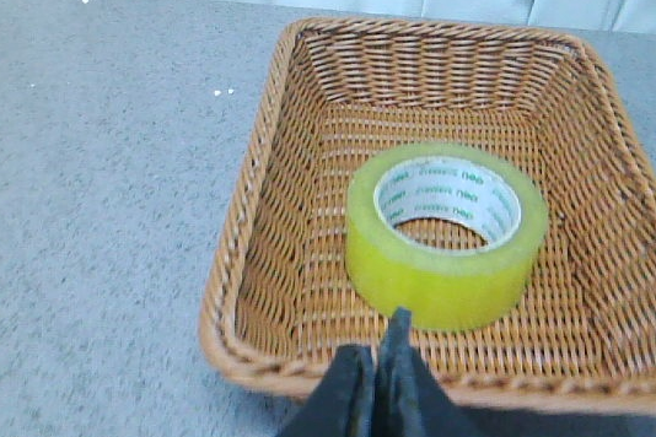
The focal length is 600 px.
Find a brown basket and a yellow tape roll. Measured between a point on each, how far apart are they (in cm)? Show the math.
Brown basket: at (618, 327), depth ≈ 33.1 cm
Yellow tape roll: at (453, 290), depth ≈ 30.1 cm
Offset in the image plane ≈ 9.6 cm
Depth offset = 33.1 − 30.1 = 3.0 cm
Total distance = √(offset in the image plane² + depth offset²) = √(9.6² + 3.0²) = 10.1 cm
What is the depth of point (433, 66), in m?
0.485
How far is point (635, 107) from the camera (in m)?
0.546
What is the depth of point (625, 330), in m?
0.325
